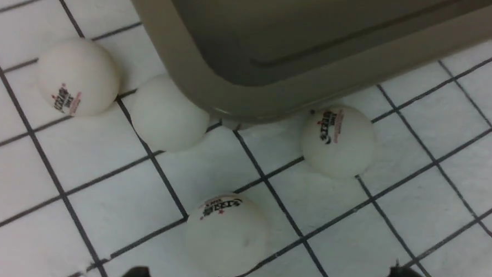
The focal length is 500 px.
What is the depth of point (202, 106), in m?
0.187
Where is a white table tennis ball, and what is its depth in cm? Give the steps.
Position in the image: (78, 70)
Edge pixels: (79, 38), (79, 115)
Size in the image = 115 - 38 = 77 px
Actual size ~ 3.8 cm
Depth = focal length * actual size / size in the image = 500 * 3.8 / 77 = 24.7 cm
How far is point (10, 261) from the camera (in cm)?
23.7
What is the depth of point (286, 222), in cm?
26.6
